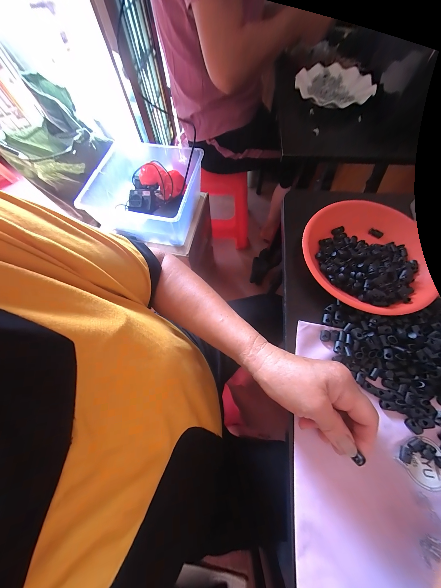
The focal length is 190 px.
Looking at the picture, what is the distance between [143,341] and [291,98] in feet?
2.231

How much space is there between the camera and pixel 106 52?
4.006ft

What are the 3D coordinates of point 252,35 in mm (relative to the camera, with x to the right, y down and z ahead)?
(66, -525, 389)

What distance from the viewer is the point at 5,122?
1.303m

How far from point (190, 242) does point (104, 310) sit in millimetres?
503

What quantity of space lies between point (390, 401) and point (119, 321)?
1.035 ft

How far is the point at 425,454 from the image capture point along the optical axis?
212 mm

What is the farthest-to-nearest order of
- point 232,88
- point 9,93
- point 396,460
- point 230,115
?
point 9,93 > point 230,115 > point 232,88 > point 396,460

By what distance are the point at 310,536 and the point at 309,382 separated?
0.159m

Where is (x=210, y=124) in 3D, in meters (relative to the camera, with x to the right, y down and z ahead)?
(-0.034, -0.547, 0.619)

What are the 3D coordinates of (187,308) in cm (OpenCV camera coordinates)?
(-4.5, 2.0, 26.8)

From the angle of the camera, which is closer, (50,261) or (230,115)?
(50,261)

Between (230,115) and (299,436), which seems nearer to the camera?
(299,436)

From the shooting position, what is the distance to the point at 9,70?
1110mm

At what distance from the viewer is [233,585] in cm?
36.7

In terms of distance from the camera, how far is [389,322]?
0.255 m

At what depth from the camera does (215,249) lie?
1.146m

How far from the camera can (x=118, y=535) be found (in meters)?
0.131

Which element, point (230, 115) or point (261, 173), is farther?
point (261, 173)

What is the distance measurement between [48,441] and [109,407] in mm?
35

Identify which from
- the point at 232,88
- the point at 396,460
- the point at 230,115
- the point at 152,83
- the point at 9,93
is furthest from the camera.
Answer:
the point at 9,93

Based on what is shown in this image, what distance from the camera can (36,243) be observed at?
0.140 meters

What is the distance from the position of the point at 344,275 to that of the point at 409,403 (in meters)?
0.171
